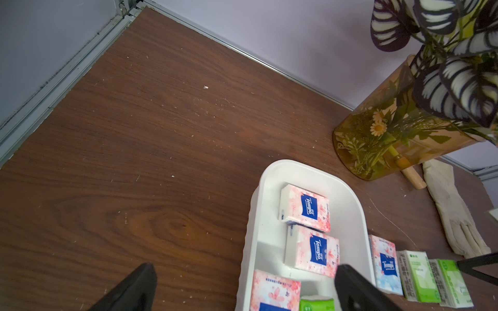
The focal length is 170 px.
<question>Sweeping the green-and-white pocket tissue packet at pixel (x=447, y=273) away from the pink packet at pixel (x=275, y=293) means moving it which way in the image, left or right?</question>
<answer>right</answer>
<question>Would pushing the green-and-white pocket tissue packet at pixel (x=447, y=273) to the left, as seen from the camera, move it toward the pink packet at pixel (x=275, y=293)?</question>
<answer>yes</answer>
